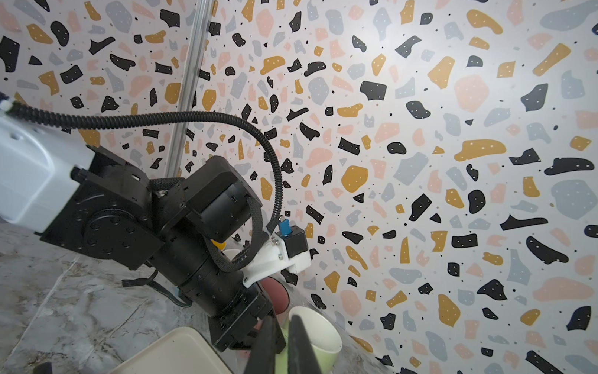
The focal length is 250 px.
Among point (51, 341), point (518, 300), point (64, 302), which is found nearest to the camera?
point (51, 341)

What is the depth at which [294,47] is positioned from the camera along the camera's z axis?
0.628 m

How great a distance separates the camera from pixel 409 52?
0.529 meters

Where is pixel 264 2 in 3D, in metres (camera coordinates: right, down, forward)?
(-0.091, -0.448, 0.644)

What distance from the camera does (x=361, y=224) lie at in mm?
612

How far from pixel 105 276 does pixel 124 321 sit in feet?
0.370

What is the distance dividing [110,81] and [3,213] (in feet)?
1.964

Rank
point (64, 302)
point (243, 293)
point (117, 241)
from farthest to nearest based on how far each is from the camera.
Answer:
1. point (64, 302)
2. point (243, 293)
3. point (117, 241)

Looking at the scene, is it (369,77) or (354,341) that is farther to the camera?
(354,341)

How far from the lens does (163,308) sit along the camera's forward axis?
0.483 metres

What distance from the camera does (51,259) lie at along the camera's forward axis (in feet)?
1.527

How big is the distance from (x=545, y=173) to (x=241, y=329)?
0.550 meters

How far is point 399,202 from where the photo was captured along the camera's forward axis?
1.871 ft

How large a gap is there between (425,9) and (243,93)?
46.0 cm

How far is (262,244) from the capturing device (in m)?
0.292

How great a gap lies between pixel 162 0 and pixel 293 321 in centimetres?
81.4

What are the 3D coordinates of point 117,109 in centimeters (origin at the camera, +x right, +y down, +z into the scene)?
(-49.2, -19.8, 64.5)

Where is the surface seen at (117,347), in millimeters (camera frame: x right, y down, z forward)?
(-299, 247, 392)

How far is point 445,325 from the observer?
55.7 centimetres

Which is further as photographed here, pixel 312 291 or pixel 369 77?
pixel 312 291

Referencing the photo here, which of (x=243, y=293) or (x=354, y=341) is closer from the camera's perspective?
(x=243, y=293)

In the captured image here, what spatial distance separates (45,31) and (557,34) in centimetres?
93.9

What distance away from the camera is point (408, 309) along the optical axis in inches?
23.07
